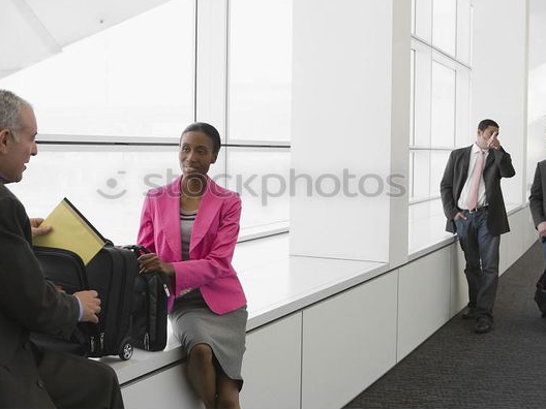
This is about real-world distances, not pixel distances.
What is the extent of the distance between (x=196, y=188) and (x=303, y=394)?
1.40 m

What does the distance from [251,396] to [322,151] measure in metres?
2.39

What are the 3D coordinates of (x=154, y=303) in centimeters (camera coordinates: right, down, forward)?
(-45, 37, 262)

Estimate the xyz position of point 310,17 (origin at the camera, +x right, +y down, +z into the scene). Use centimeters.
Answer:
(28, -141, 522)

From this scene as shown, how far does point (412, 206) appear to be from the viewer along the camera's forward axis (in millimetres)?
11259

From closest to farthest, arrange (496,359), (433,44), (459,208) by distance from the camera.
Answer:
(496,359) → (459,208) → (433,44)

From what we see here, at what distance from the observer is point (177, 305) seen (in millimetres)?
3083

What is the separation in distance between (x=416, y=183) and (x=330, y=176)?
6844 mm

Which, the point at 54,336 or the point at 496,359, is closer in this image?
the point at 54,336

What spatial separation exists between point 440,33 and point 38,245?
11619mm

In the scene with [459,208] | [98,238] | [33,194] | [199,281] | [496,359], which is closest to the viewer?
[98,238]

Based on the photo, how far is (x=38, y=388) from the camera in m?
1.94

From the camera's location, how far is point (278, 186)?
698 centimetres

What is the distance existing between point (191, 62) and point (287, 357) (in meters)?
2.92

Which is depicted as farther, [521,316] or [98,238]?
[521,316]

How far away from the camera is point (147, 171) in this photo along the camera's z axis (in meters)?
5.17

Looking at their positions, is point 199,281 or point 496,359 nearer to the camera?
point 199,281

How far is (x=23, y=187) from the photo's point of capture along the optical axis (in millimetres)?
4025

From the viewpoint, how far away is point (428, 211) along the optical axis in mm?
10128

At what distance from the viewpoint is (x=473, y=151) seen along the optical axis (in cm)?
632

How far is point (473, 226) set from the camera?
20.8 ft

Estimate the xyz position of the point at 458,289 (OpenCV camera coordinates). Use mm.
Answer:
(1806, 830, 6868)

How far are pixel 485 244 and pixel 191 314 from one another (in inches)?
160
